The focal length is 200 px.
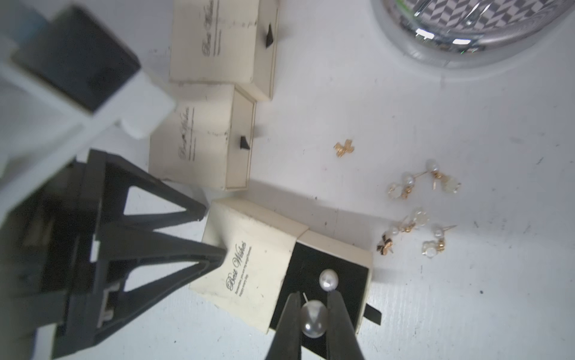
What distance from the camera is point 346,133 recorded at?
173 mm

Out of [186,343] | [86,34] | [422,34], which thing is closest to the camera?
[86,34]

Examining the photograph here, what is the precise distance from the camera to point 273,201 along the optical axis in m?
0.19

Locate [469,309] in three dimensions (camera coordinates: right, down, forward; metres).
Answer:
(0.135, 0.090, 0.155)

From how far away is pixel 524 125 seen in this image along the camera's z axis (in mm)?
146

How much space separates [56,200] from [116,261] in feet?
0.13

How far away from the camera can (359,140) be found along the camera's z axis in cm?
17.1

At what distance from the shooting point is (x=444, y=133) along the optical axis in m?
0.16

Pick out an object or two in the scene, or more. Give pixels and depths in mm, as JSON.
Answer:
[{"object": "black-lined drawer", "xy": [346, 265], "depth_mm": 136}, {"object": "cream jewelry box", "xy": [249, 258], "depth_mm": 153}, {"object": "pearl earring", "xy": [313, 319], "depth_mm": 86}, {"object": "white worktop", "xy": [467, 296], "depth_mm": 155}]

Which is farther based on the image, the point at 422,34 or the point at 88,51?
the point at 422,34

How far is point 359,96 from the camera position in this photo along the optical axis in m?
0.17

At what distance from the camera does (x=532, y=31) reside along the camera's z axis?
12.6 cm

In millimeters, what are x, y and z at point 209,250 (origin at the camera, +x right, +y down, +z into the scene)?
(-62, 44, 146)

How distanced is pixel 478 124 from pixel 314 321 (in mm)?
176

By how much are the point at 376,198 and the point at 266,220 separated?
0.09 meters

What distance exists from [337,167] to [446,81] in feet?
0.34

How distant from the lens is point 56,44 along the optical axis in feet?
0.25

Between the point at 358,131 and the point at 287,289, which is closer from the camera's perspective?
the point at 287,289
